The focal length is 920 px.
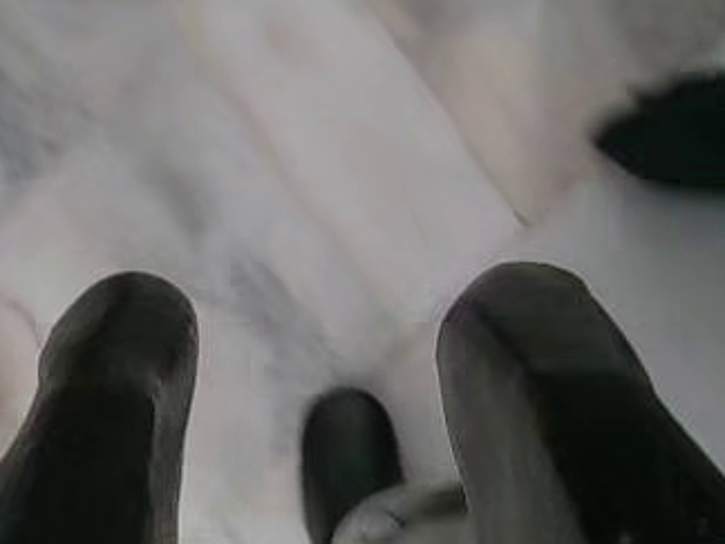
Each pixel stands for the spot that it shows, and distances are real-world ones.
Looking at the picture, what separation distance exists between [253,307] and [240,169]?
0.095 meters

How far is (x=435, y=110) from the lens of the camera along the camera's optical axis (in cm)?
63.2

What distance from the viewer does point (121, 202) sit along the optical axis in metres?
0.607

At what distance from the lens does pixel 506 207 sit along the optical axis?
0.630m

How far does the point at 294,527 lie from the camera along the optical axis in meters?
0.605

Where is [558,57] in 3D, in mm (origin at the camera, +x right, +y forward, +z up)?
(132, 638, 146)

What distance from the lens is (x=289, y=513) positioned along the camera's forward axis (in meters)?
0.606

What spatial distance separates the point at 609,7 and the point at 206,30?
0.275 m

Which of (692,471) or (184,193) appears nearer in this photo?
(692,471)

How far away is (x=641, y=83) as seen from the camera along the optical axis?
2.104ft

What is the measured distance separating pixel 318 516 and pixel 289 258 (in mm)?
169

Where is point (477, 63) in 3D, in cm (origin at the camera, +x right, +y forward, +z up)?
(7.8, 63.5, 14.2)

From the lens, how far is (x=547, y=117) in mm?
637

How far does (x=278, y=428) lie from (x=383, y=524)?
0.964 feet

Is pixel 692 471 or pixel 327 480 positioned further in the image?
pixel 327 480

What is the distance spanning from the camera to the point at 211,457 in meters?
0.609

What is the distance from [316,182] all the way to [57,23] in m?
0.211

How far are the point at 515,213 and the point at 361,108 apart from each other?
0.415ft

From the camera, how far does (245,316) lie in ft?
2.010

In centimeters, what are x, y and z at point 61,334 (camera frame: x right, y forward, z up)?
(-3.4, 9.9, -0.7)
